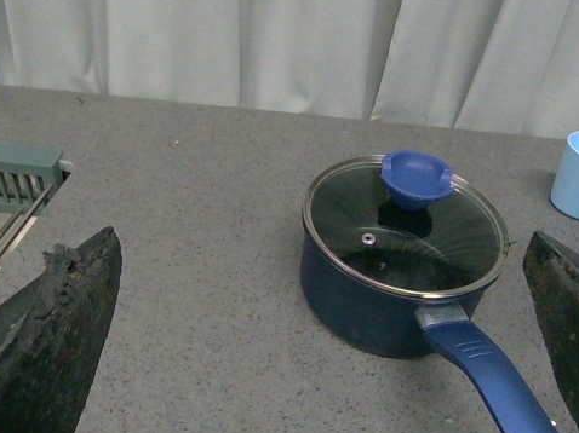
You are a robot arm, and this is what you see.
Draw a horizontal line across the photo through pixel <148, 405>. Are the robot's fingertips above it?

Yes.

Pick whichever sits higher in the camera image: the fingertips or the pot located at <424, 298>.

The fingertips.

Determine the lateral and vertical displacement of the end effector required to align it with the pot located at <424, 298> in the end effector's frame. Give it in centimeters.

Right by 9.6cm; down by 18.9cm.

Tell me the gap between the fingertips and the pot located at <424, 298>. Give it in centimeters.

26.8cm.

